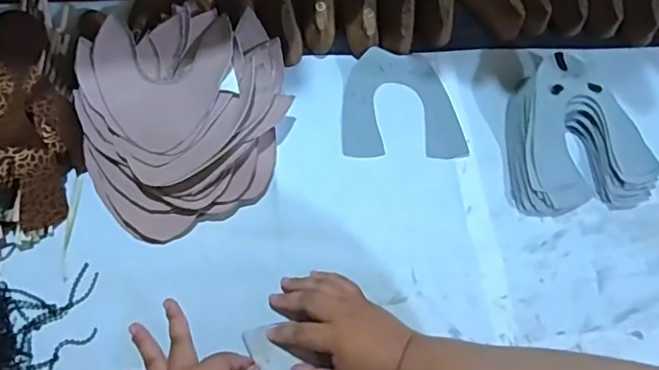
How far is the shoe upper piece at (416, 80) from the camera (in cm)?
69.2
